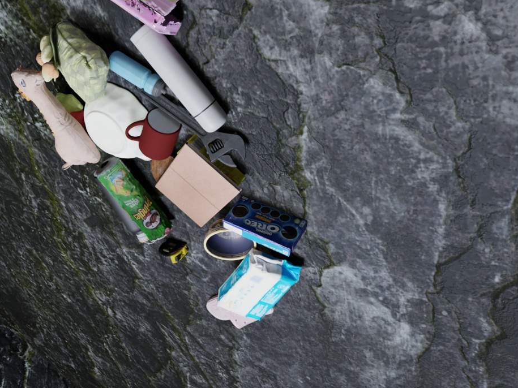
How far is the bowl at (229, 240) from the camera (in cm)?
112.9
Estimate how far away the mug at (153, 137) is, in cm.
104.9
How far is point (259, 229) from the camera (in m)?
1.027
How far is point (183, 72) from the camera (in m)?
0.918
